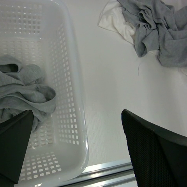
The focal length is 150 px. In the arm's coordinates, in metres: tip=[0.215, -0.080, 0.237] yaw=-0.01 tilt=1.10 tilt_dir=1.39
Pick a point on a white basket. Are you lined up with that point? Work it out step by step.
White basket: pixel (65, 23)
Spot straight below the gripper: (46, 120)
Error right in the picture: about 0.017 m
Error up in the picture: about 0.188 m
Picture right, in the arm's axes = (cos(yaw), sin(yaw)) = (cos(-0.01), sin(-0.01)) = (1.000, -0.010)
Picture up, in the arm's axes = (-sin(yaw), cos(yaw)) = (0.010, 1.000)
Move = error right * picture right + error up * picture up = 0.017 * (1.000, -0.010) + 0.188 * (0.010, 1.000) = (0.019, 0.188) m
Goal = tip + move = (0.215, -0.080) + (0.019, 0.188) = (0.234, 0.108) m
Distance to move = sqrt(0.019^2 + 0.188^2) = 0.189 m
Lined up (within 0.02 m)? 0.189 >= 0.02, so no
